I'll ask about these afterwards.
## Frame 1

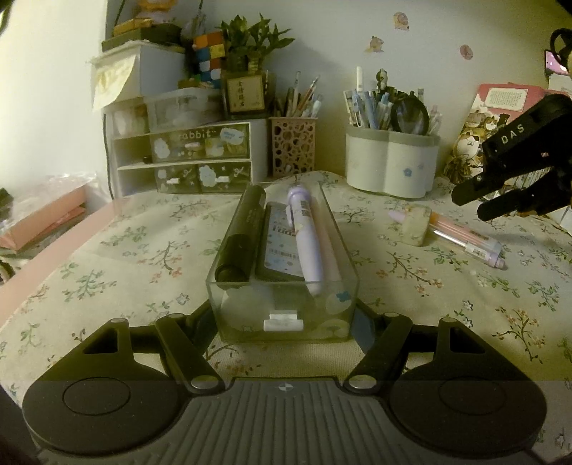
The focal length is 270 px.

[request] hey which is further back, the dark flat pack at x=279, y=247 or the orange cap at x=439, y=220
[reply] The orange cap.
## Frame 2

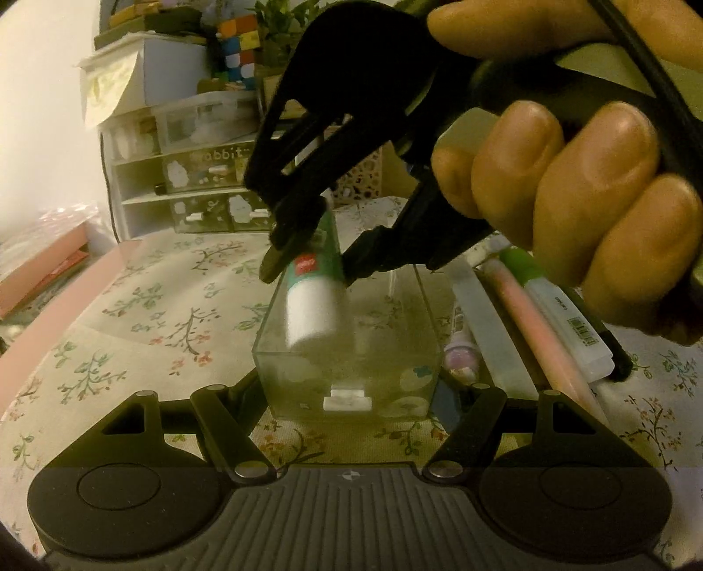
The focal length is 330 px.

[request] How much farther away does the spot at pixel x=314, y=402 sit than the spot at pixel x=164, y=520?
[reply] 8.2 centimeters.
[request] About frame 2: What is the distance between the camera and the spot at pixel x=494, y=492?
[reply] 4.9 centimeters.
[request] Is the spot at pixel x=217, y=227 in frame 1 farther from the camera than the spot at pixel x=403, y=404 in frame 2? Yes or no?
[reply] Yes.
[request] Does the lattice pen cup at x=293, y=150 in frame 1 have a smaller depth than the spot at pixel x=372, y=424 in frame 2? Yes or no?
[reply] No.
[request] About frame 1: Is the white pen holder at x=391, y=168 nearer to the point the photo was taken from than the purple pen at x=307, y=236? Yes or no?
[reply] No.
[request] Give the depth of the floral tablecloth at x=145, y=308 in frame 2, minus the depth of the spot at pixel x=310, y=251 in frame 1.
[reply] 7.1 centimeters.
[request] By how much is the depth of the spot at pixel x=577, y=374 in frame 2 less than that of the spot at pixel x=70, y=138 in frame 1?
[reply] 32.2 centimeters.
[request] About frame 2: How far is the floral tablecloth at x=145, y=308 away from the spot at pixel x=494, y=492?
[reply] 24.2 centimeters.
